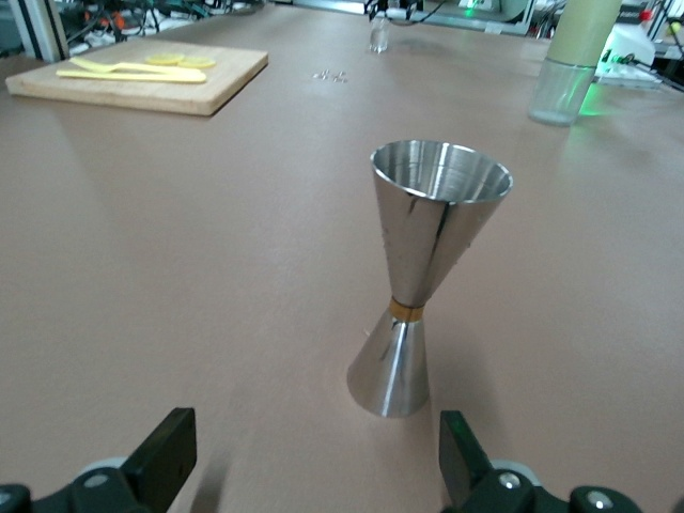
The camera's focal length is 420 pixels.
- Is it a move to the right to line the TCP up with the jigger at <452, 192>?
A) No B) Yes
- B
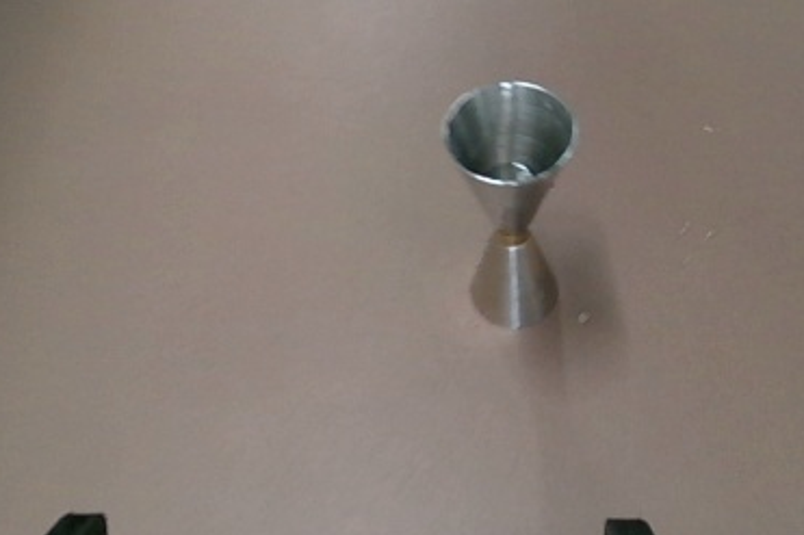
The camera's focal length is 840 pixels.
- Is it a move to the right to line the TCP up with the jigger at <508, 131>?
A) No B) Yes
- B
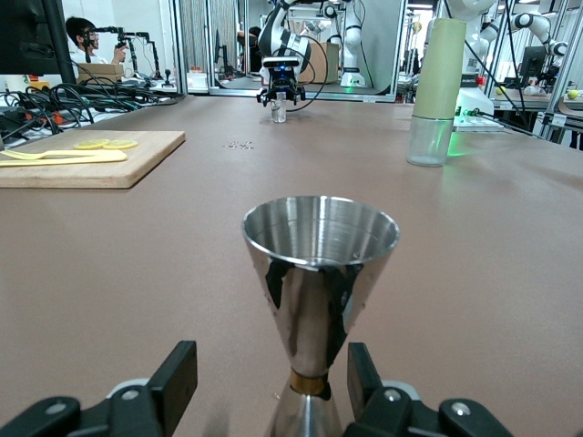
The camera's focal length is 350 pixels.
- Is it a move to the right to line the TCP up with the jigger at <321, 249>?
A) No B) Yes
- B
